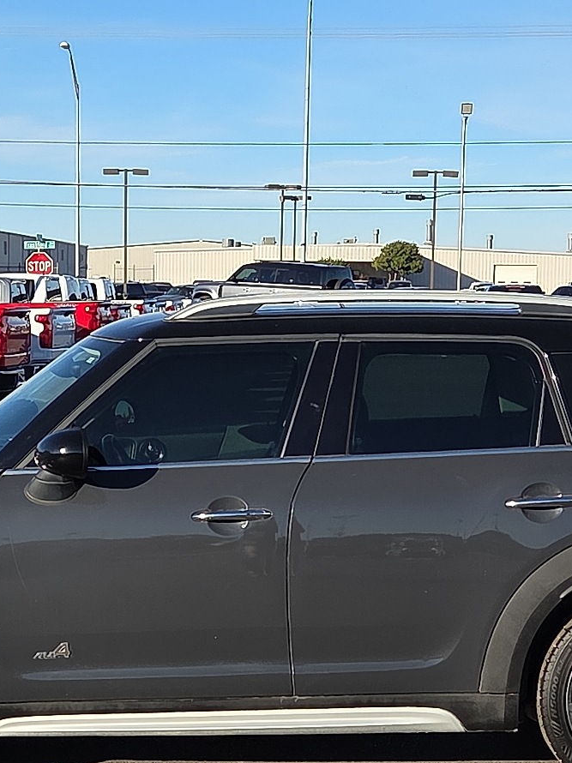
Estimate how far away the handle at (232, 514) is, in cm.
593.9
